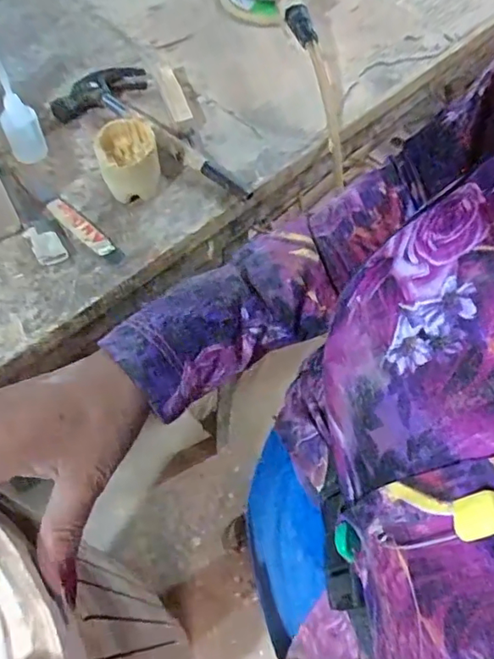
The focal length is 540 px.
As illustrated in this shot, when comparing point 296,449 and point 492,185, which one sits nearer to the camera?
point 492,185

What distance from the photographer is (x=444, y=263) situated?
0.19 metres

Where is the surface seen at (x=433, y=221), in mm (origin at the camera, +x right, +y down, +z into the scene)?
(70, -40, 206)

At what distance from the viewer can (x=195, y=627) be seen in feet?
3.37

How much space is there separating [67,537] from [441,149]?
0.928 feet

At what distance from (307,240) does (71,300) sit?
244 millimetres

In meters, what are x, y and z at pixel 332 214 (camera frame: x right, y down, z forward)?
(0.051, -0.068, 0.326)

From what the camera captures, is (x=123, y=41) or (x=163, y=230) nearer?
(x=163, y=230)

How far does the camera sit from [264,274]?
0.31 metres

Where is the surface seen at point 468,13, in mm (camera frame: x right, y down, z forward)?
(272, -388, 693)

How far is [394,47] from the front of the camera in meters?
0.67

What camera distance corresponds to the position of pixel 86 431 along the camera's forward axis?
0.880ft

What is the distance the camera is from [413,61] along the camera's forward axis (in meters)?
0.65

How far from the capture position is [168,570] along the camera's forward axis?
1086mm

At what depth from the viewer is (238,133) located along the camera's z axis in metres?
0.59

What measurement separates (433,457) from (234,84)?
55.7 centimetres

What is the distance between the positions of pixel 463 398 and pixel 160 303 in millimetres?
186

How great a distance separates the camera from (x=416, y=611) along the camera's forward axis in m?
0.17

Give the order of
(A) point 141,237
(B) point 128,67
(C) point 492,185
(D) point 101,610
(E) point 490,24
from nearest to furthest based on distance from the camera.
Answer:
(C) point 492,185, (A) point 141,237, (B) point 128,67, (E) point 490,24, (D) point 101,610

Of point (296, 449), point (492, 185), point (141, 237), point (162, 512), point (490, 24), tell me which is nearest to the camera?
point (492, 185)

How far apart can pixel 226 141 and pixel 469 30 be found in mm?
350

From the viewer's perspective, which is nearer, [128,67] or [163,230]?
[163,230]

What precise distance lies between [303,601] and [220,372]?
0.417 feet
